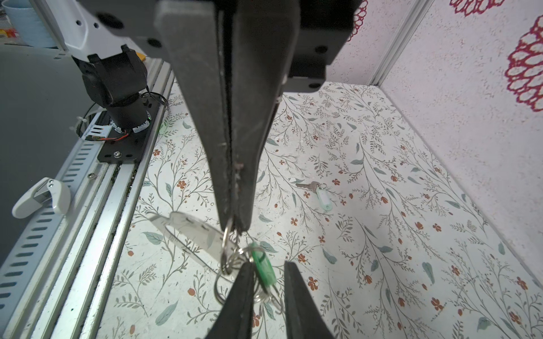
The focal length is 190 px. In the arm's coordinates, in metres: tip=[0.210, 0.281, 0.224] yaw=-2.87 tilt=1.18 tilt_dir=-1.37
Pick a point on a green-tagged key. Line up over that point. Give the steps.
Green-tagged key: pixel (264, 265)
Where the gripper would land: (266, 274)
Offset right in the picture ~ -0.001 m
Offset up in the picture ~ 0.004 m
Picture right, in the arm's axes = (cos(yaw), sin(yaw)) = (cos(-2.87), sin(-2.87)) = (-0.963, -0.268)
Picture up, in the arm's axes = (-sin(yaw), cos(yaw)) = (0.268, -0.963)
Move = offset right * picture right + offset up * picture up = -0.001 * (-0.963, -0.268) + 0.004 * (0.268, -0.963) = (0.002, -0.004) m
Goal = tip + move = (0.210, 0.281) + (0.002, -0.004) = (0.212, 0.277) m
Length of the move = sqrt(0.002**2 + (-0.004)**2) = 0.004 m
Lined up before the move (within 0.02 m)? 0.004 < 0.02, so yes
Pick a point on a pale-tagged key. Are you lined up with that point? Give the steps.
Pale-tagged key: pixel (319, 192)
Where the gripper would land: (266, 274)
Offset right in the picture ~ 0.140 m
Offset up in the picture ~ 0.185 m
Picture right, in the arm's axes = (cos(yaw), sin(yaw)) = (cos(-2.87), sin(-2.87)) = (-0.963, -0.268)
Picture up, in the arm's axes = (-sin(yaw), cos(yaw)) = (0.268, -0.963)
Move = offset right * picture right + offset up * picture up = 0.140 * (-0.963, -0.268) + 0.185 * (0.268, -0.963) = (-0.085, -0.216) m
Goal = tip + move = (0.210, 0.281) + (-0.085, -0.216) = (0.125, 0.065) m
Length of the move = sqrt((-0.085)**2 + (-0.216)**2) = 0.232 m
Lined up (within 0.02 m)? 0.232 >= 0.02, so no
